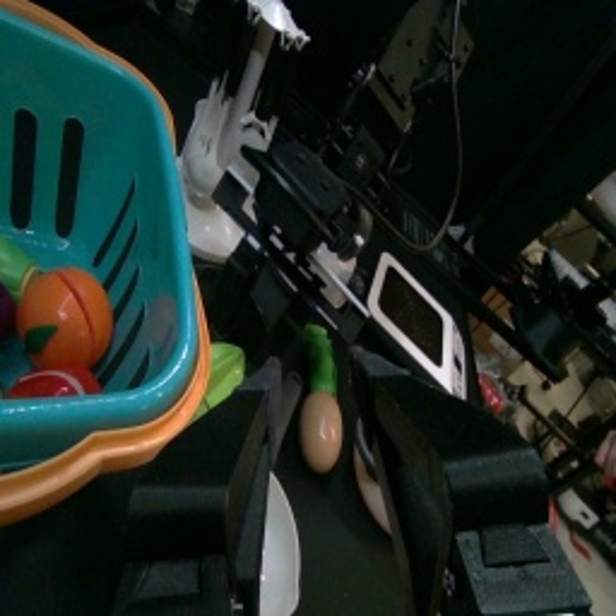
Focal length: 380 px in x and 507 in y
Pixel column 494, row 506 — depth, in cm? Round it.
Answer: 7
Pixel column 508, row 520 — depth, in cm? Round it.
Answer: 7
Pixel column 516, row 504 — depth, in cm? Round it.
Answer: 7
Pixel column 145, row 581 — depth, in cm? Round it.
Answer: 7
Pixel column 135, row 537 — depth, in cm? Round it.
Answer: 7
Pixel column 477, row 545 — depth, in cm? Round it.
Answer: 7
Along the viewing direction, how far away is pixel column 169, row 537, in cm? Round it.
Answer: 7
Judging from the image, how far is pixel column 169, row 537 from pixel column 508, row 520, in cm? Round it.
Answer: 6
